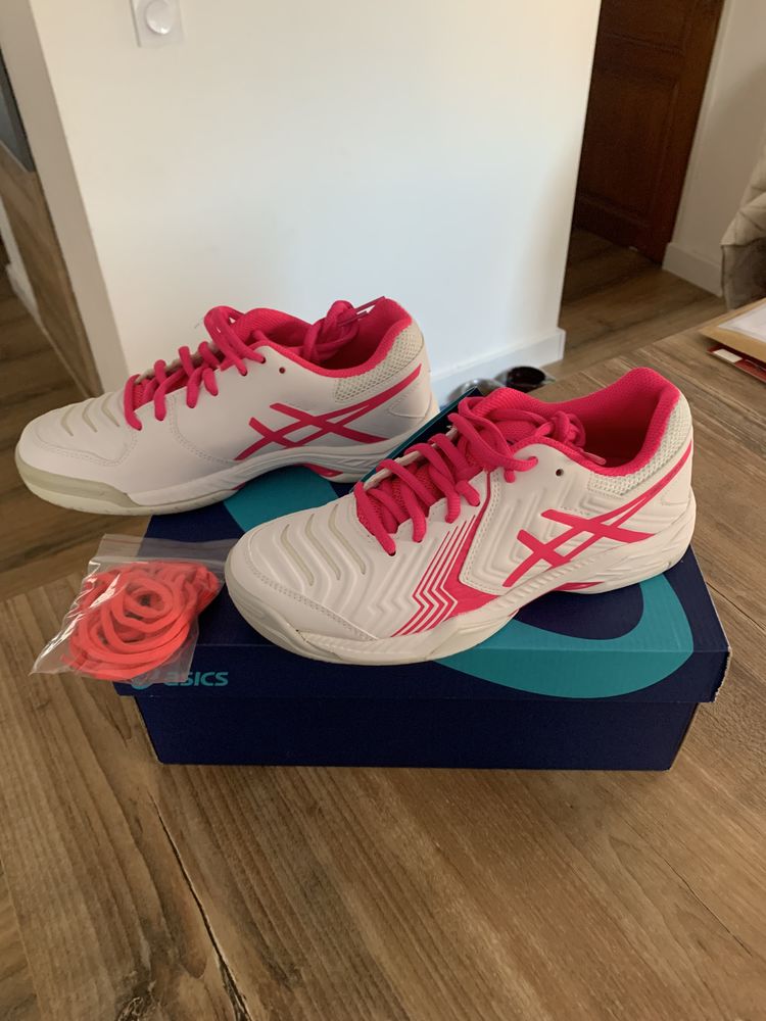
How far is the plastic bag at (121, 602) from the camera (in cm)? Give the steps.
Edges: (33, 672), (233, 540)
Real size across the line of sight ~ 13.1 cm
Size in pixels = sqrt((233 - 33)**2 + (672 - 540)**2) = 240 px
Focal length ~ 770 px
Distance = focal length * real size / size in pixels = 770 * 13.1 / 240 = 42.0 cm
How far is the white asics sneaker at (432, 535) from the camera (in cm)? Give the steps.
Edges: (233, 606), (691, 426)
Real size across the line of sight ~ 25.8 cm
Size in pixels = sqrt((691 - 233)**2 + (606 - 426)**2) = 492 px
Distance = focal length * real size / size in pixels = 770 * 25.8 / 492 = 40.4 cm
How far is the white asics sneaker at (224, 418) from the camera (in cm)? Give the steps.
Edges: (18, 442), (431, 371)
Real size across the line of sight ~ 26.8 cm
Size in pixels = sqrt((431 - 18)**2 + (442 - 371)**2) = 419 px
Distance = focal length * real size / size in pixels = 770 * 26.8 / 419 = 49.3 cm
